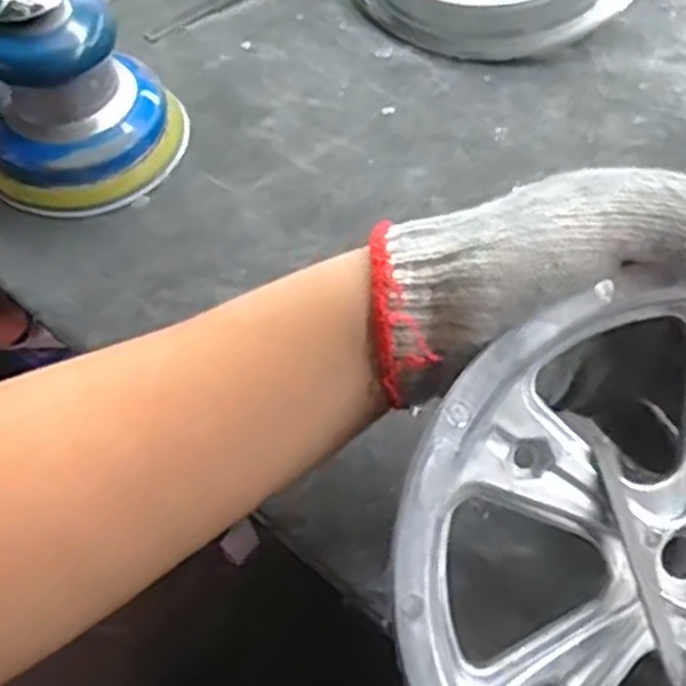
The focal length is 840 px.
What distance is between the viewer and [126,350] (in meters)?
0.308

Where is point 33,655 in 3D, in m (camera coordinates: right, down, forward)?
(-0.113, 0.116, 0.318)

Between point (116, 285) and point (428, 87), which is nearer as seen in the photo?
point (116, 285)

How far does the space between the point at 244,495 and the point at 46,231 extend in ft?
0.771

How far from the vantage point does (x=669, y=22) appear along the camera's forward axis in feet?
1.769

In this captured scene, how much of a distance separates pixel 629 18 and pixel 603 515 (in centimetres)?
37.6

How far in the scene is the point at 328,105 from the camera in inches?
20.45

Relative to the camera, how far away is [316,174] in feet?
1.577

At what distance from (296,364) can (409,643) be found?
0.101 m

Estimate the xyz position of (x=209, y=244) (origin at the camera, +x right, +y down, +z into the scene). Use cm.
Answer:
(-7.3, -5.4, 47.3)

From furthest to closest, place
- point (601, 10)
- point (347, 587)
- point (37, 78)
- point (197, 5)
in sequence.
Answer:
point (197, 5), point (601, 10), point (37, 78), point (347, 587)

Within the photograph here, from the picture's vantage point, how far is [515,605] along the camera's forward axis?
351mm

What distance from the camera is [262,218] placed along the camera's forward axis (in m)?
0.473

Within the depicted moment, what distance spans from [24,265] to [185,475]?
21.8 cm

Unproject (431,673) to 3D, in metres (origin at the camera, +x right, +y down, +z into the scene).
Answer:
(0.030, 0.110, 0.275)

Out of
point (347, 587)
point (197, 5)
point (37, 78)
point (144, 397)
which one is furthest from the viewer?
point (197, 5)

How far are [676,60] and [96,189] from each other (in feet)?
1.184

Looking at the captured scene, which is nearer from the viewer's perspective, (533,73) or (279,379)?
(279,379)

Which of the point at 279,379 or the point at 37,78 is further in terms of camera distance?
the point at 37,78

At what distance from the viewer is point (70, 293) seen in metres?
0.456

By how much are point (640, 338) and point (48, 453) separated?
21.7 cm

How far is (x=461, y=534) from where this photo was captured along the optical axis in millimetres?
363

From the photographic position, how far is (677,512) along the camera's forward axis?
29.7 centimetres
